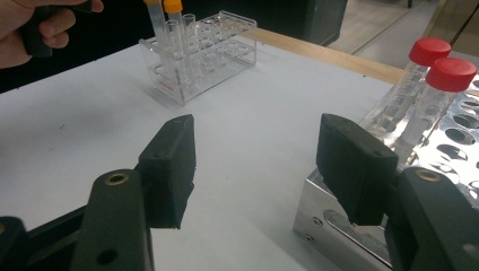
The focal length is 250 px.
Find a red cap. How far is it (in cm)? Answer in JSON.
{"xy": [451, 75], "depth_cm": 13.5}
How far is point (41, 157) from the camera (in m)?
0.281
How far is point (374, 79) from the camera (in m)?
0.378
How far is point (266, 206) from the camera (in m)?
0.229
